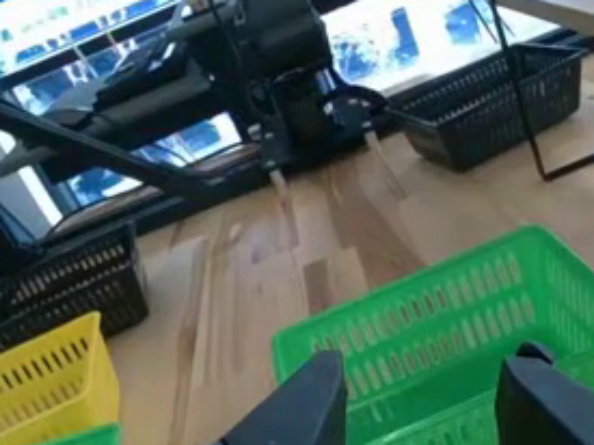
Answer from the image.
Input: Determine the additional camera distance of pixel (428, 234) over pixel (400, 297). Use centimeters. Digits only.
Output: 16.0
Input: Work out whether pixel (588, 132) or pixel (573, 433) is the more distant one.
Output: pixel (588, 132)
Input: What's the camera depth reading for pixel (124, 83), in centimeters? Digits only.
Output: 121.9
